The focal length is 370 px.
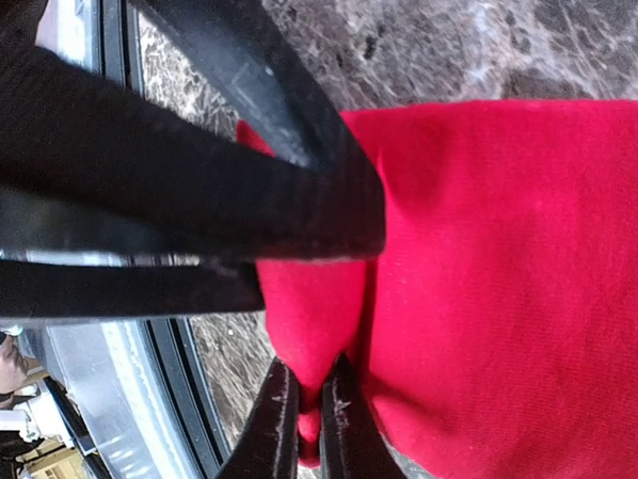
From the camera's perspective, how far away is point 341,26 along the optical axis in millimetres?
72

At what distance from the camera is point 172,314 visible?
6.2 centimetres

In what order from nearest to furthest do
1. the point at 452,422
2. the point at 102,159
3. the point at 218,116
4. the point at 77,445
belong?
the point at 102,159 < the point at 452,422 < the point at 218,116 < the point at 77,445

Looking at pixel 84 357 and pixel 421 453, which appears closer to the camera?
pixel 421 453

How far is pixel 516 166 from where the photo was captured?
5.5cm

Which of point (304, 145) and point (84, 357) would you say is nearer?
point (304, 145)

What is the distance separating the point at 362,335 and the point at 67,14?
0.269 metres

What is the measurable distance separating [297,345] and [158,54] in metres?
0.117

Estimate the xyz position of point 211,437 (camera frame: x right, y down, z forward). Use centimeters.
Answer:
(-5.2, 9.8, 15.7)

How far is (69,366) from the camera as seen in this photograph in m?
0.388

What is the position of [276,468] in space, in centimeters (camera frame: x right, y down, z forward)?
(-0.6, 3.3, 4.6)

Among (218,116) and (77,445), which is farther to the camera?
(77,445)

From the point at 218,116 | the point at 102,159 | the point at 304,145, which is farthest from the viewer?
the point at 218,116

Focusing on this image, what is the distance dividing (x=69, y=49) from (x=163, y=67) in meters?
0.128

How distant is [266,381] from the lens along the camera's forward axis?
0.066 m

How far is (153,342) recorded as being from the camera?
17.2 cm

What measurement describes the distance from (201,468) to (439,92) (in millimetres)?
222

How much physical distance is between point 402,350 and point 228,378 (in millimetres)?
82

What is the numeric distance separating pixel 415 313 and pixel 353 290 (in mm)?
14

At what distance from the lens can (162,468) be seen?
223 millimetres

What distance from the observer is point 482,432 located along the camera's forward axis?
0.064 metres

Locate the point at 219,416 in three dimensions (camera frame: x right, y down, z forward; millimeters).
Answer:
(-44, 78, 145)

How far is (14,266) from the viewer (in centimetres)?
4.3
